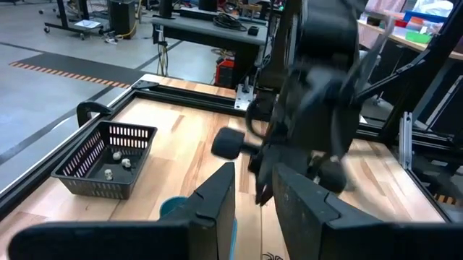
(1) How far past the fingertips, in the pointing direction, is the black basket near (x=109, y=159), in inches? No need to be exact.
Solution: About 12in, forward only.
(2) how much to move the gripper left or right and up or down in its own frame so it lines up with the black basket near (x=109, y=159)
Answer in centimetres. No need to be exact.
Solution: Move 24cm left and 14cm down.
